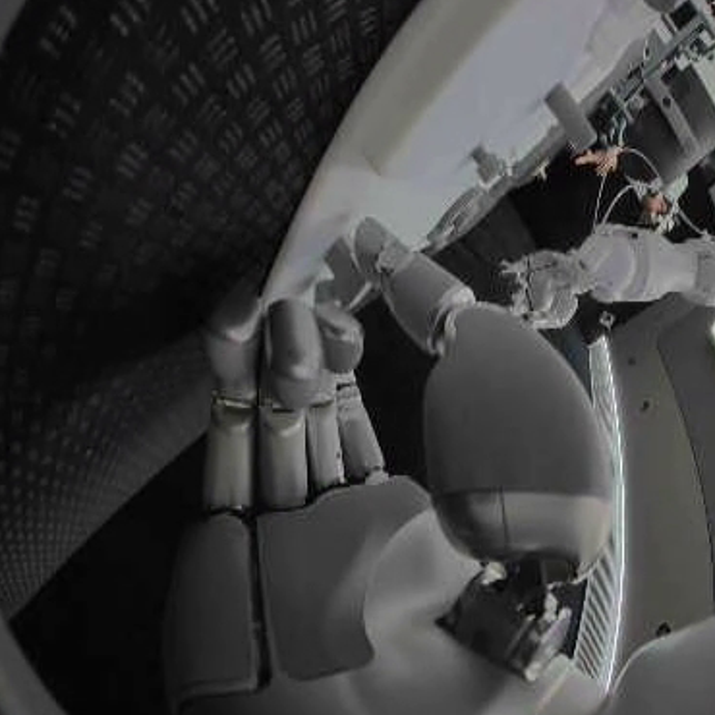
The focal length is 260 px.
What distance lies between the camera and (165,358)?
0.093 metres

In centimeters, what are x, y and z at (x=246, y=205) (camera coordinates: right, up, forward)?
(-3.3, 3.5, 6.8)

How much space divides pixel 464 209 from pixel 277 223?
22.6cm

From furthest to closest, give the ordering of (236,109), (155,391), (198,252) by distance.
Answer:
(155,391), (198,252), (236,109)

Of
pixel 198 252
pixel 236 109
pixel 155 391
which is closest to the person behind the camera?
pixel 236 109

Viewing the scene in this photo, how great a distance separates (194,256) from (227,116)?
36 millimetres

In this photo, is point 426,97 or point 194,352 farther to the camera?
point 194,352

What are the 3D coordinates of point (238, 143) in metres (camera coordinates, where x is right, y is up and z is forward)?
(-0.029, 0.039, 0.050)

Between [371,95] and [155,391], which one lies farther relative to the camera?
[155,391]

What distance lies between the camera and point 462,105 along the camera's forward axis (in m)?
0.059

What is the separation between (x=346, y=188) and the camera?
0.084 metres

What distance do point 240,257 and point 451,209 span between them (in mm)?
230

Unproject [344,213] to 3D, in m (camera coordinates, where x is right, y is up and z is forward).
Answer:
(-0.006, 0.047, 0.100)

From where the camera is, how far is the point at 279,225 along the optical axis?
87mm

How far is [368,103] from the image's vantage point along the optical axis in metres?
0.056

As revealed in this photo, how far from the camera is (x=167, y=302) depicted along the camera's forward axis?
0.236ft

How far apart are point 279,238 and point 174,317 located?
1.78 inches

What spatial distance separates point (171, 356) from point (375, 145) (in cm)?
10.2

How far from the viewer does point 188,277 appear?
0.235ft

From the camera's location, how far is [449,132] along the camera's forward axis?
0.069m

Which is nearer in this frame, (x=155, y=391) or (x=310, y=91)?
(x=310, y=91)

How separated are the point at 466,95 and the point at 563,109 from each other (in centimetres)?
10.1

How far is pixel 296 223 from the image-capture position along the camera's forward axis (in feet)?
0.279
